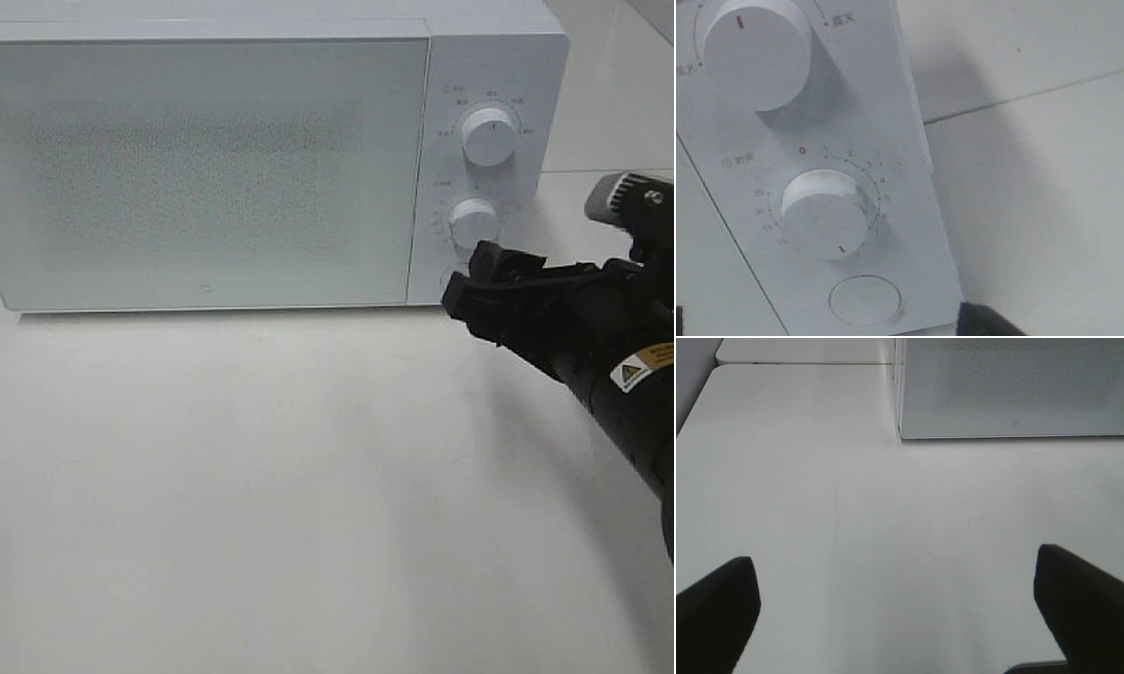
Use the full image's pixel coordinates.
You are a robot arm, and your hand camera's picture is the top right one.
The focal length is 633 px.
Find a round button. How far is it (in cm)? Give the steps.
Location: (866, 298)
Edges: (830, 303), (900, 297)
Span in the image = √((900 − 830)² + (303 − 297)²) = 70 px
True span ≈ 3.0 cm
Distance from the camera = focal length × true span / span in the image = 633 × 3.0 / 70 = 27.1 cm
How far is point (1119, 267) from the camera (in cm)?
27.8
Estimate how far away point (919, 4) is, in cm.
61.7
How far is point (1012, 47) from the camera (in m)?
0.481
